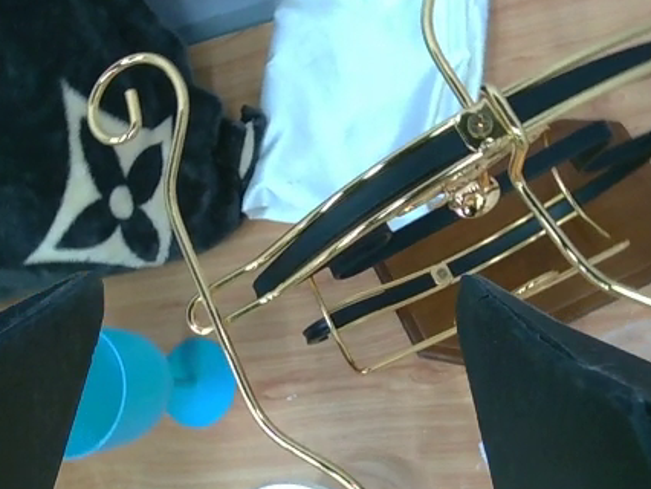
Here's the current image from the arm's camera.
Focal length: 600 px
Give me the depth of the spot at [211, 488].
About 49.8 cm.
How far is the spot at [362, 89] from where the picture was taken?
About 51.4 cm.
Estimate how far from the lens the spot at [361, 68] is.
About 51.7 cm.
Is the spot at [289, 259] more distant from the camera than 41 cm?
No.
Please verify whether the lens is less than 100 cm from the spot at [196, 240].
Yes.
